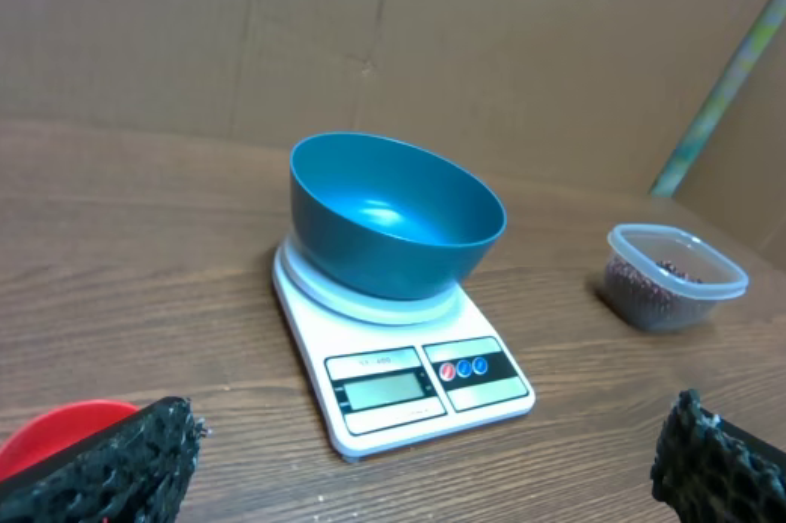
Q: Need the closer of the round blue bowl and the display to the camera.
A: The display.
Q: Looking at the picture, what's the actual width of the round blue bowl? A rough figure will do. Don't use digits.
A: One hundred thirty-three millimetres.
